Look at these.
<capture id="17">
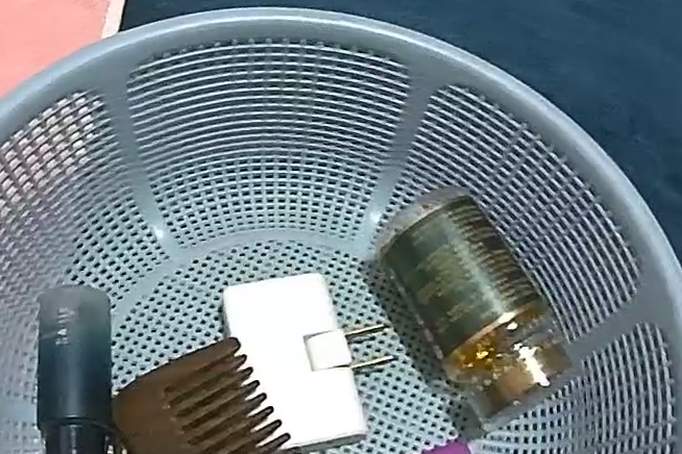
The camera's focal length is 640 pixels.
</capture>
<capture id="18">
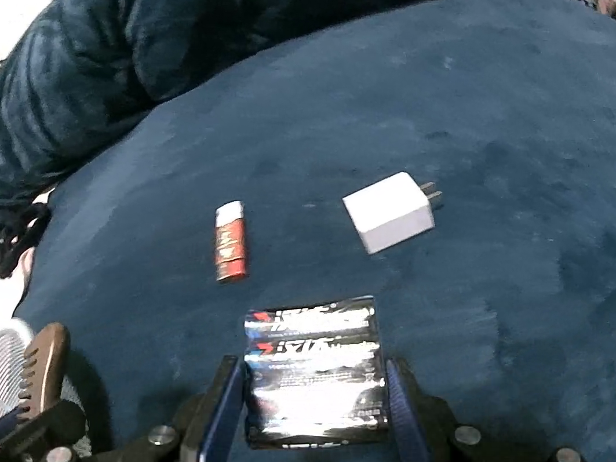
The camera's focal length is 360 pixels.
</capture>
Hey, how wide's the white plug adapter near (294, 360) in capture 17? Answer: 35 mm
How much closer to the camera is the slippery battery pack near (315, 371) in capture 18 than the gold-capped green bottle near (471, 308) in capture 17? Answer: 96 mm
